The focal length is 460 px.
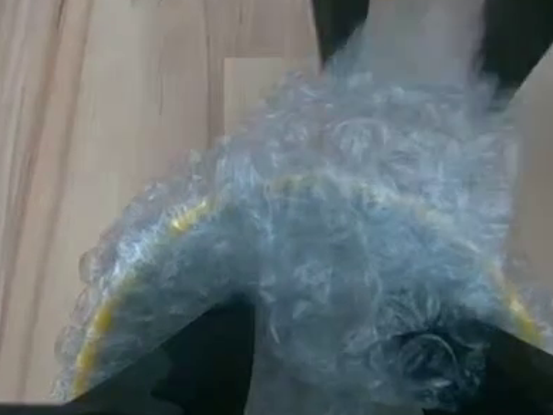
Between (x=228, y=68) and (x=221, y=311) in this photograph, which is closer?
(x=221, y=311)

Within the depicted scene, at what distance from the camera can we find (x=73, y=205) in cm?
19.1

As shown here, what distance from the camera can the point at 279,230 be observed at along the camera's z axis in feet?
0.28

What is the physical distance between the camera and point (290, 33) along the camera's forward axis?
0.698ft

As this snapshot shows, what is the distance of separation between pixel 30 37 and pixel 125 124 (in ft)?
0.19

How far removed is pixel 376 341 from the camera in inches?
3.33

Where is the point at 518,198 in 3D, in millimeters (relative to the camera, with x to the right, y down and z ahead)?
(107, -4, 203)

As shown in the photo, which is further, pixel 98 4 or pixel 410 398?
pixel 98 4

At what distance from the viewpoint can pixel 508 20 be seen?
0.12 metres

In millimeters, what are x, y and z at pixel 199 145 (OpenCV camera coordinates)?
(-33, -26, 198)

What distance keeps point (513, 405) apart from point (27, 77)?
0.701 ft

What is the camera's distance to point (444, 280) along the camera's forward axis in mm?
84

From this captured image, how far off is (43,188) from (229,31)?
0.10 meters

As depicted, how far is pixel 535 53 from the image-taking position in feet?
0.39

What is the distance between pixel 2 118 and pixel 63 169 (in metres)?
0.04

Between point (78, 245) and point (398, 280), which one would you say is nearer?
point (398, 280)

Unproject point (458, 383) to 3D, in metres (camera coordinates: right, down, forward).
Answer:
(0.031, 0.030, 0.076)

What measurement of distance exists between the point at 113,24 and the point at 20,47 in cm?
4.1

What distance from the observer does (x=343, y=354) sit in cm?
8.5

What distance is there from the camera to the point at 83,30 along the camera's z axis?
8.09 inches
